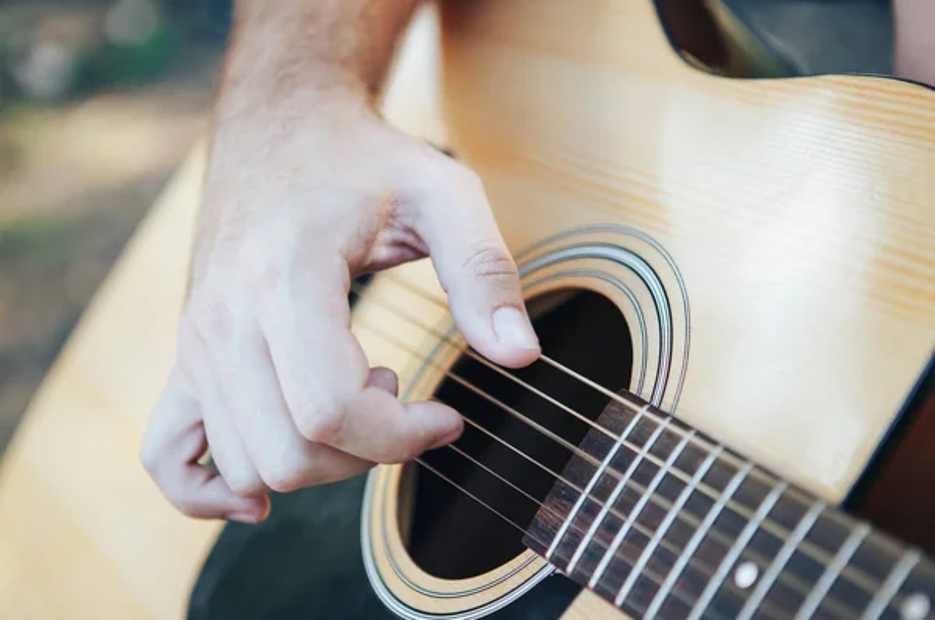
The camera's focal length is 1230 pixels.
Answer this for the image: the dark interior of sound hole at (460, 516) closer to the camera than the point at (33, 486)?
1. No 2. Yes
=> 2
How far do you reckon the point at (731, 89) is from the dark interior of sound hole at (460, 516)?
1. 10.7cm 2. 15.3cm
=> 2
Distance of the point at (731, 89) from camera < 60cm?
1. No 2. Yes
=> 2
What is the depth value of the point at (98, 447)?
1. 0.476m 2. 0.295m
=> 1
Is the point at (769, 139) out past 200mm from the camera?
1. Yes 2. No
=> 1
